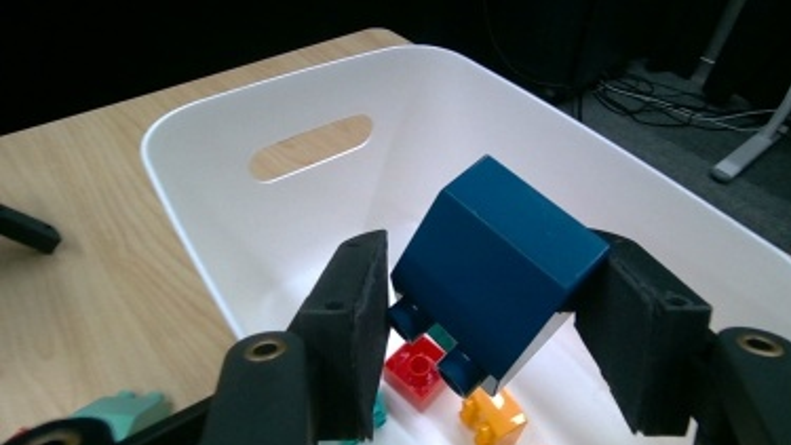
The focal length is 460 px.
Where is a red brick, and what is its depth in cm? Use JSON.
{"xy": [416, 368], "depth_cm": 26.7}
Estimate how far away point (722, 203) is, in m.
1.47
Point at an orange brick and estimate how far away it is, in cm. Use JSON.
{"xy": [494, 420], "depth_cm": 24.4}
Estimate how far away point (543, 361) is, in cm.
30.0
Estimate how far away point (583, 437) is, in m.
0.27
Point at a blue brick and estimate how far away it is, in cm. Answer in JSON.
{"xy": [496, 258], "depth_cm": 8.6}
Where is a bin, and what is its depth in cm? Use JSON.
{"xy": [264, 233], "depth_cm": 29.0}
